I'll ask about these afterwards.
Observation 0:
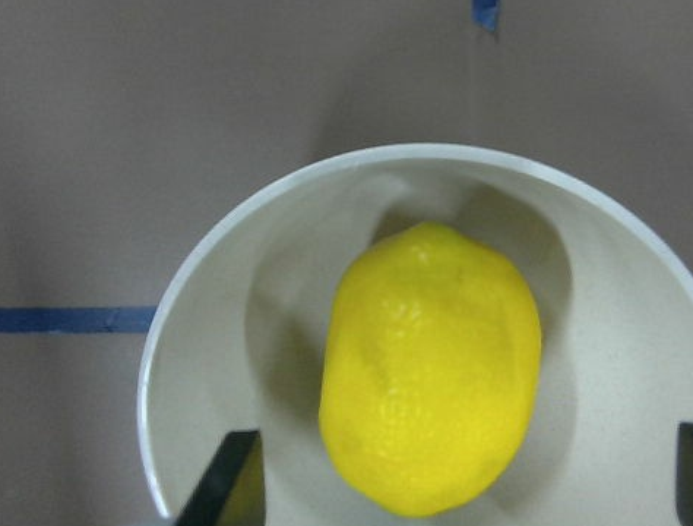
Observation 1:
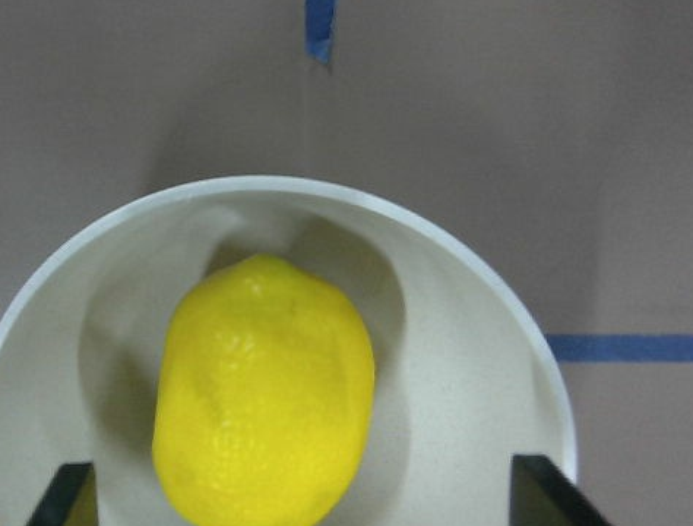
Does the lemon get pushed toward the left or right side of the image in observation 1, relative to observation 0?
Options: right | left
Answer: left
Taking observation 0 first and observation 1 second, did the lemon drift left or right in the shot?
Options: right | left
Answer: left
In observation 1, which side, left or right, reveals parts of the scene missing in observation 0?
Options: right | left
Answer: right
